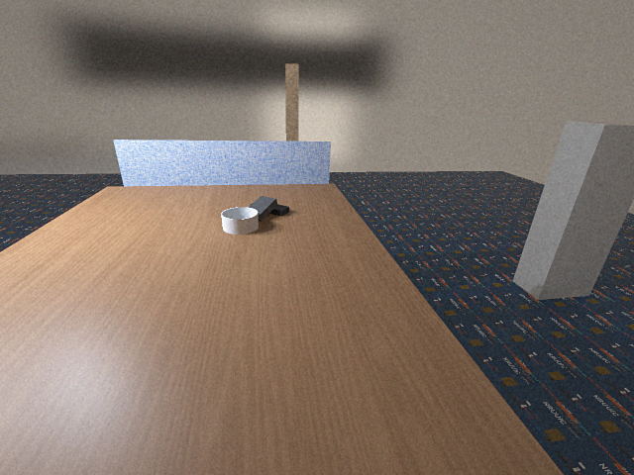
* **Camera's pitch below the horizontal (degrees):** 24 degrees
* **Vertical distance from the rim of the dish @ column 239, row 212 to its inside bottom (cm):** 3.7cm
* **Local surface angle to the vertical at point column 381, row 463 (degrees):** 90 degrees
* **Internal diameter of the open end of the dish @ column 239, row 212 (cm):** 9.1cm
